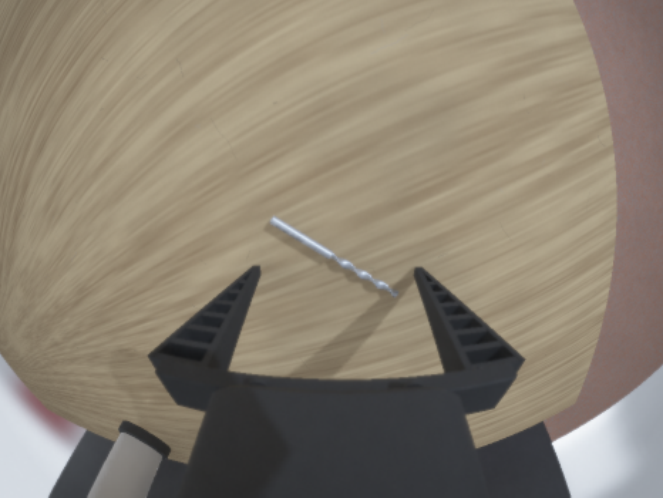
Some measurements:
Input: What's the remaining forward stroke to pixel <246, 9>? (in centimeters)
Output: 0.5 cm.
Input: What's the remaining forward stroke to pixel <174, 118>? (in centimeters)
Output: 0.7 cm.
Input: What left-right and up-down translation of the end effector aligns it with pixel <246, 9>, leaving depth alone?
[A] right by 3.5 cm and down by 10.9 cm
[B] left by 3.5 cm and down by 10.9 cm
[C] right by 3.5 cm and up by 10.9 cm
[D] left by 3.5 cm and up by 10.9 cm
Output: D
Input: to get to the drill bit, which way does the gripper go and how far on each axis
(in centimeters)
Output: Left by 0.4 cm, up by 0.9 cm and back by 0.1 cm.
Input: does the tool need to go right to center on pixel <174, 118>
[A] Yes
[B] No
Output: B
